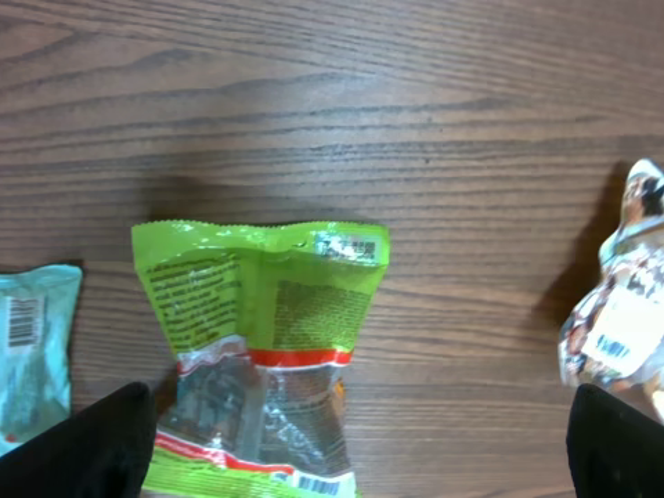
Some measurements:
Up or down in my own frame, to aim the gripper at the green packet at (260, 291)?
Down
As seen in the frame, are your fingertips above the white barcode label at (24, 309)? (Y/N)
N
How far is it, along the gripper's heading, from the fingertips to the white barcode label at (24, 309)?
Roughly 120 millimeters
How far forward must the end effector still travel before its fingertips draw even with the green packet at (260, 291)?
Roughly 137 millimeters
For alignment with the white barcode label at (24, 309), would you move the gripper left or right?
Left
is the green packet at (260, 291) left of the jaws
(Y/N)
Y
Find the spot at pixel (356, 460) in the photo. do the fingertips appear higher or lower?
Higher
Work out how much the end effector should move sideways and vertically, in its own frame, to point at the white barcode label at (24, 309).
Left: 169 millimeters / down: 55 millimeters
